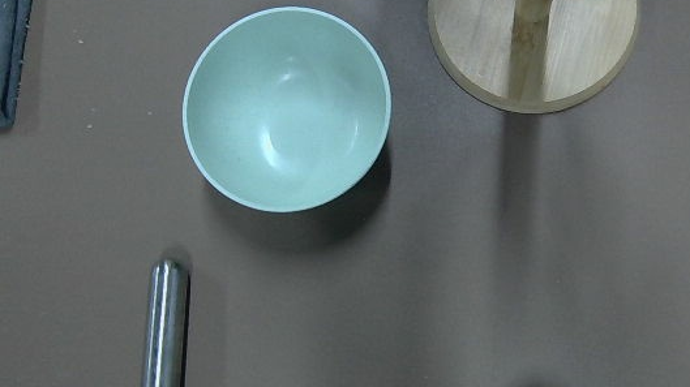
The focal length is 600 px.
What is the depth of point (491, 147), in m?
0.43
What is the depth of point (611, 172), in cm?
41.8
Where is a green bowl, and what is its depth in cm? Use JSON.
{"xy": [288, 98], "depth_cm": 43.4}
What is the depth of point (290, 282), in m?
0.42
